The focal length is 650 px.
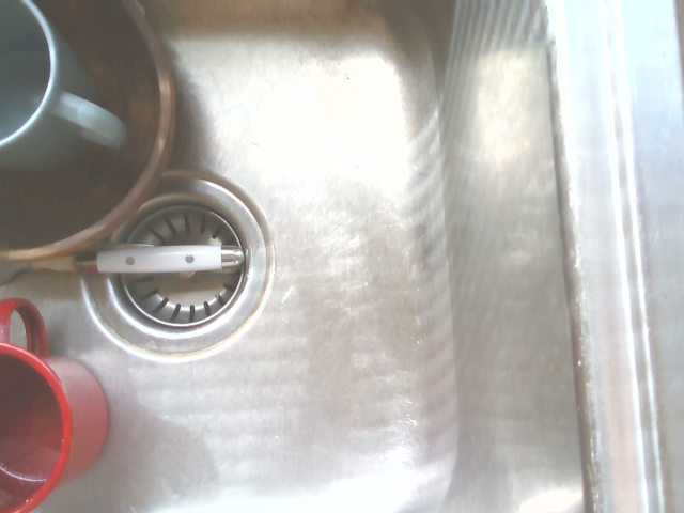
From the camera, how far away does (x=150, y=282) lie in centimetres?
40.8

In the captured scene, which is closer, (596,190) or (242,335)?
(596,190)

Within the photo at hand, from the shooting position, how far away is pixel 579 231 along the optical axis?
0.21 meters

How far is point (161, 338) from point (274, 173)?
0.404 feet

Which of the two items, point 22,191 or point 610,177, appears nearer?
point 610,177

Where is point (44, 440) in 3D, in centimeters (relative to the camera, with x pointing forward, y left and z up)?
(38.1, 17.4, -11.1)

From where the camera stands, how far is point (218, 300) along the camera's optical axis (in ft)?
1.33

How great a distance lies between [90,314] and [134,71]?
5.95 inches

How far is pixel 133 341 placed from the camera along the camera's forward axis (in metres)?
0.40

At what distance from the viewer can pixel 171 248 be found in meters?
0.40

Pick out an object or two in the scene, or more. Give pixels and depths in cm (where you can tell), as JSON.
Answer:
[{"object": "red cup", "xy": [33, 428], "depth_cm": 38.2}, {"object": "bare steel sink floor", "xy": [353, 267]}, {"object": "white-handled utensil", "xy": [161, 257], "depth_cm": 39.2}]

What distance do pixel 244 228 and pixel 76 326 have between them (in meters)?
0.12

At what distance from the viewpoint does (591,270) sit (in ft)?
0.67

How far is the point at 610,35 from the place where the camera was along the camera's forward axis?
0.21 m

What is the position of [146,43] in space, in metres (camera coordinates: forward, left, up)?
(0.362, 0.109, 0.115)

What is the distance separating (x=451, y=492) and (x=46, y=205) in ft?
0.99

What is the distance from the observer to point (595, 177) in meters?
0.21
